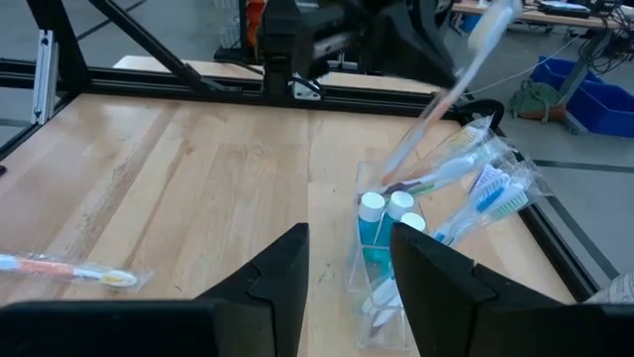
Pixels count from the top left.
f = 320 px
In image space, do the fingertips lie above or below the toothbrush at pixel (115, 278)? Above.
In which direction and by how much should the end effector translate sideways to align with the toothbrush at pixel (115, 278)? Left 20.9 centimetres.
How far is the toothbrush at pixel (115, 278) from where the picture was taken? 30.9 centimetres.
